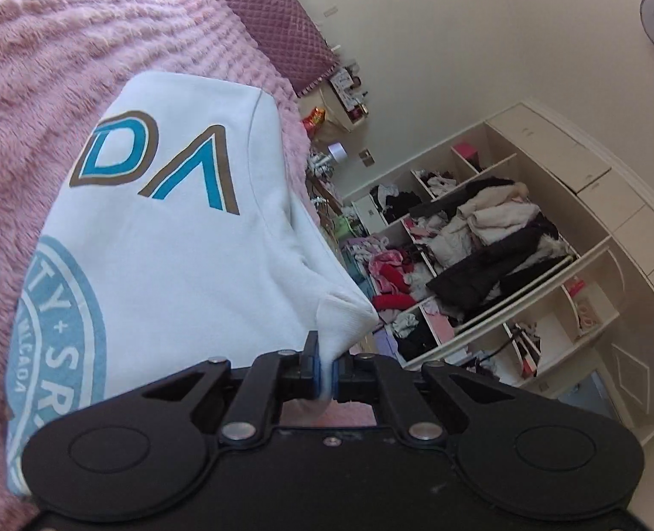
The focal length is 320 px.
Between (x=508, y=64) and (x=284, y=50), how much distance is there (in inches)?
76.83

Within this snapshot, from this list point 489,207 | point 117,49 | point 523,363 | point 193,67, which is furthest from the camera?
point 489,207

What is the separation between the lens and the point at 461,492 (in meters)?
0.044

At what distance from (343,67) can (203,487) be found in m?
2.345

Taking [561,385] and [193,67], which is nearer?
[193,67]

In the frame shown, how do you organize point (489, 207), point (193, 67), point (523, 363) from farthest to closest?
1. point (489, 207)
2. point (523, 363)
3. point (193, 67)

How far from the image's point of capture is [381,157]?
2.622 metres

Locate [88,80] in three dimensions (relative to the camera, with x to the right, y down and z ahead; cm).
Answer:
(-31.2, -23.8, 27.1)

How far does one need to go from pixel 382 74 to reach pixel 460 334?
192.4 cm

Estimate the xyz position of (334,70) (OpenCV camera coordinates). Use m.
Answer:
(0.044, -1.286, 1.824)

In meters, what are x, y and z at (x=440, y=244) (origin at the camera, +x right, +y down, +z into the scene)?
(0.799, -0.144, 2.154)

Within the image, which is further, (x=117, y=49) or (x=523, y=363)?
(x=523, y=363)

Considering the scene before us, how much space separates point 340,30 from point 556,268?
2.135 m

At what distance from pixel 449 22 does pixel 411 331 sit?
7.609 feet

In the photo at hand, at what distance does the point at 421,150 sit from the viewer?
103.87 inches

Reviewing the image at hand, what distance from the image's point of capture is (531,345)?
171.3 cm

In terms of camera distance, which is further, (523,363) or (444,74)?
(444,74)

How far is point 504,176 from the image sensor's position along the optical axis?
2.349 metres

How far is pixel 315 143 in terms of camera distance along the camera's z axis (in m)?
2.020

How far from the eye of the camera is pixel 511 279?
5.909ft

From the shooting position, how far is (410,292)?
2.161 meters

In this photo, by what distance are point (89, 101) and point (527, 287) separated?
6.963 ft

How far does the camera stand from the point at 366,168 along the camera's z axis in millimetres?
2671
